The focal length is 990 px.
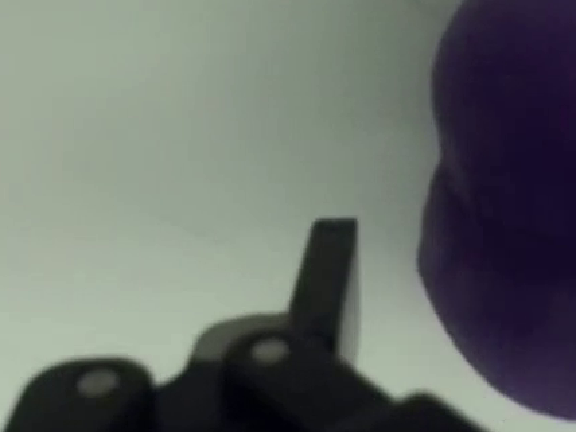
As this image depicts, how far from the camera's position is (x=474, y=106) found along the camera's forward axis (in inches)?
6.08

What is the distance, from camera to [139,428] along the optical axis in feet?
0.36

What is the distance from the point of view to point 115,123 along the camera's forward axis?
0.766 ft

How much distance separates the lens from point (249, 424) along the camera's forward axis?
0.11 meters

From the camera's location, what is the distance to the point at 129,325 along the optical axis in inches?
9.67

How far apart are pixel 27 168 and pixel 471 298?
12.3 centimetres

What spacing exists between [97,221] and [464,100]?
0.370 ft

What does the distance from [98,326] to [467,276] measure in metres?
0.12

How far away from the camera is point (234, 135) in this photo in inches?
9.01

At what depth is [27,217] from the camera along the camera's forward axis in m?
0.24

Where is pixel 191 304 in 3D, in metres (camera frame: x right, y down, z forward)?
(-0.022, 0.021, 0.241)

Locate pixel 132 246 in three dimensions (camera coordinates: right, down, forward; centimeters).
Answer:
(-3.6, 0.7, 24.0)

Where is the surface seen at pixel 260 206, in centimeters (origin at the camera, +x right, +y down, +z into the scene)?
(-0.6, -0.2, 23.2)

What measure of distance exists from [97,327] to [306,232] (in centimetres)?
5.6

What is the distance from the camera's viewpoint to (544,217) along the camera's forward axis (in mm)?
150

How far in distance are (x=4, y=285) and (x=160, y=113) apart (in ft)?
0.19

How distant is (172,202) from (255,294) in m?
0.03

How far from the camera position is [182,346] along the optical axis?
0.802ft
